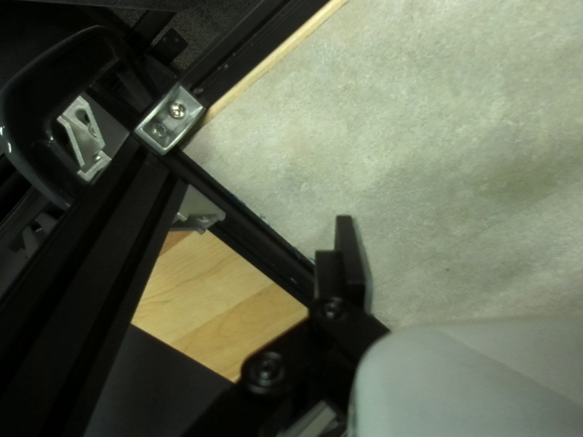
Figure out the length of the metal bracket at <171, 119>. Measure in centimetres. Roughly is fine. Digits only.
3
